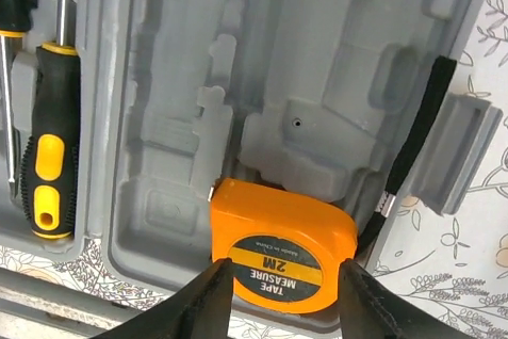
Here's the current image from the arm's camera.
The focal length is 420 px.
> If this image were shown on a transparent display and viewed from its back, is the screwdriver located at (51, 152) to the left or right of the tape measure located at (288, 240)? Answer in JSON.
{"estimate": "right"}
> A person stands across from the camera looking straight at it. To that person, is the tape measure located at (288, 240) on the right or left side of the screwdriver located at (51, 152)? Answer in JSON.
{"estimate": "left"}
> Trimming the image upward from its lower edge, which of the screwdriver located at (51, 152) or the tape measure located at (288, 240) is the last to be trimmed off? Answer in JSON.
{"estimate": "the screwdriver"}
